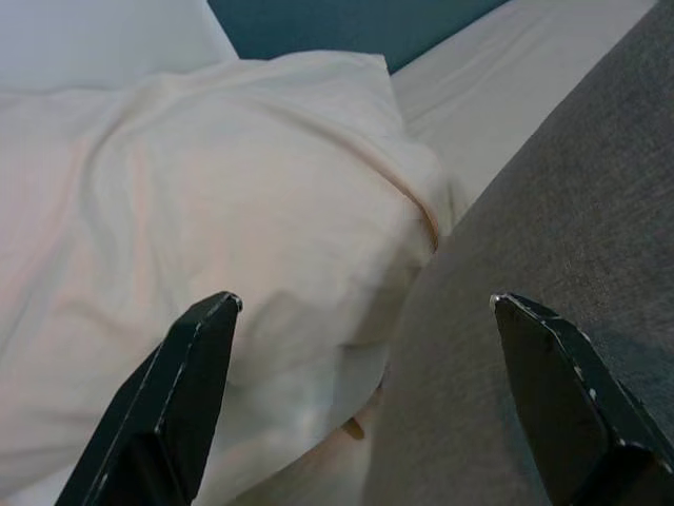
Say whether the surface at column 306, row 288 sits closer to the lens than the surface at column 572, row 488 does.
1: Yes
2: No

2

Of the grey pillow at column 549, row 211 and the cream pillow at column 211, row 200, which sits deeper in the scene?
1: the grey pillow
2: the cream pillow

2

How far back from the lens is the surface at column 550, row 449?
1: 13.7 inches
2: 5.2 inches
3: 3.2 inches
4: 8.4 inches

3

